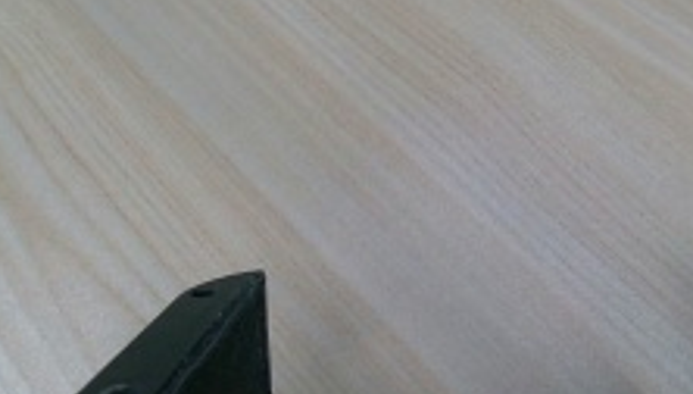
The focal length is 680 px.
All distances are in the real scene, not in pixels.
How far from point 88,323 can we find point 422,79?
85 mm

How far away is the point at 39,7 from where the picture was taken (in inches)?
6.82

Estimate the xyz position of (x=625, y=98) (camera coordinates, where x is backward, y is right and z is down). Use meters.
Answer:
(-0.145, 0.061, -0.022)

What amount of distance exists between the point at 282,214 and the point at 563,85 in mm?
67

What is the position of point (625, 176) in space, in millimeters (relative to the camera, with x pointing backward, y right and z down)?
(-136, 58, -4)

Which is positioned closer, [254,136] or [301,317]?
[301,317]

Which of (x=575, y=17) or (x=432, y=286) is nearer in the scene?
(x=432, y=286)

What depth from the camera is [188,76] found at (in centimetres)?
15.9

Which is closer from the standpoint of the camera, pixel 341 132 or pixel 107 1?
pixel 341 132

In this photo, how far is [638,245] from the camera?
0.420 ft

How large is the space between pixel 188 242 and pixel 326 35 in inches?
2.26

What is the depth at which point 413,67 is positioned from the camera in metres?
0.15

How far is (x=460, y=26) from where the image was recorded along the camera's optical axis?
0.521 ft

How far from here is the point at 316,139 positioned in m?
0.15

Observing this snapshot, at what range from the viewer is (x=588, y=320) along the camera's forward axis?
12.2cm

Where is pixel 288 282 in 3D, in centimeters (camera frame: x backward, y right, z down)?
(-13.3, -1.1, 1.7)

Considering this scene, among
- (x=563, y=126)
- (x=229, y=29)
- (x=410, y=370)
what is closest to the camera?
(x=410, y=370)

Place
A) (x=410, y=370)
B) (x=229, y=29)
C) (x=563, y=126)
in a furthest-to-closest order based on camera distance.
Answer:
(x=229, y=29) → (x=563, y=126) → (x=410, y=370)

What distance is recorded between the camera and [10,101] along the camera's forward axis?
16.1cm

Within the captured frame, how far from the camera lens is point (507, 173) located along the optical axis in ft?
0.46

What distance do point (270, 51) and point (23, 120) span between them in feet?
0.18

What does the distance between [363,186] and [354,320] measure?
29 mm

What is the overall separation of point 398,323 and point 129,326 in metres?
0.05
